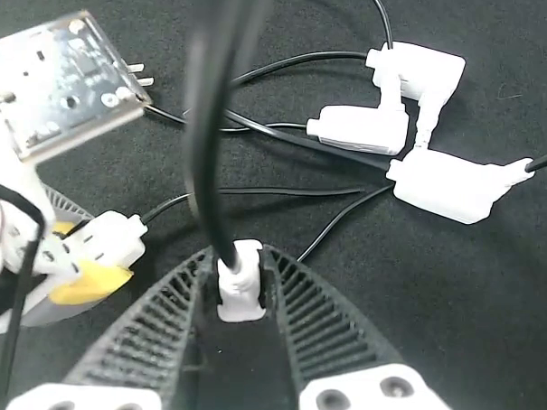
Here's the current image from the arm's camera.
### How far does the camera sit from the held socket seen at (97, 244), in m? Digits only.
0.212

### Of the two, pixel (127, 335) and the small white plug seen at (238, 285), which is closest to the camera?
pixel (127, 335)

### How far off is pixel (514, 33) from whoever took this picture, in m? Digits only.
0.278

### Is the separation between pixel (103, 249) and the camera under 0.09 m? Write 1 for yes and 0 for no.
0

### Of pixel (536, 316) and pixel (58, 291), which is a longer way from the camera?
pixel (536, 316)

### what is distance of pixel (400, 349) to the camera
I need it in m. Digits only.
0.212

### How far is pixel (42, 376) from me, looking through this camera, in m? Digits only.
0.214

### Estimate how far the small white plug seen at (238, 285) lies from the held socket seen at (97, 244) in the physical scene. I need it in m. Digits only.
0.121

